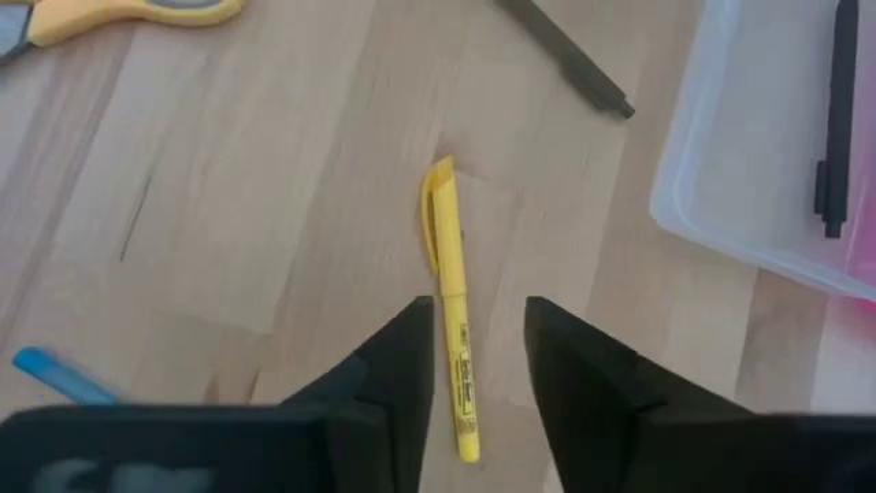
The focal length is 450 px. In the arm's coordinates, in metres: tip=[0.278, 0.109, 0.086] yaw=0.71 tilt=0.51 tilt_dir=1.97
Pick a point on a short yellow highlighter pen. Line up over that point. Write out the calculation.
Short yellow highlighter pen: pixel (449, 322)
Going straight down, the gripper lands at: (425, 312)
Gap right in the picture: about 0.011 m
Gap up in the picture: about -0.004 m
Picture right, in the arm's axes = (cos(yaw), sin(yaw)) = (cos(0.71), sin(0.71)) = (0.758, 0.652)
Picture up, in the arm's axes = (-sin(yaw), cos(yaw)) = (-0.652, 0.758)
Move = gap right * picture right + gap up * picture up = 0.011 * (0.758, 0.652) + (-0.004) * (-0.652, 0.758) = (0.011, 0.004) m
Goal = tip + move = (0.278, 0.109) + (0.011, 0.004) = (0.289, 0.113) m
Length of the move = sqrt(0.011^2 + 0.004^2) = 0.012 m
Lined up to begin with (within 0.02 m)? 0.012 < 0.02, so yes
